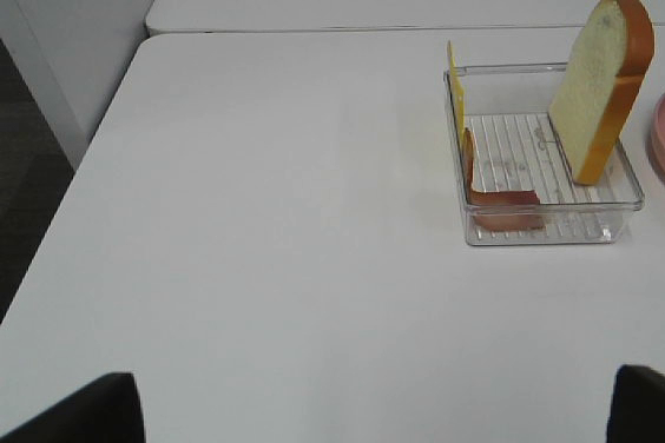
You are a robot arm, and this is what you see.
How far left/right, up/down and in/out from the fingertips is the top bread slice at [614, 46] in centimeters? 18.6 to the right, 6.4 up, 36.6 forward
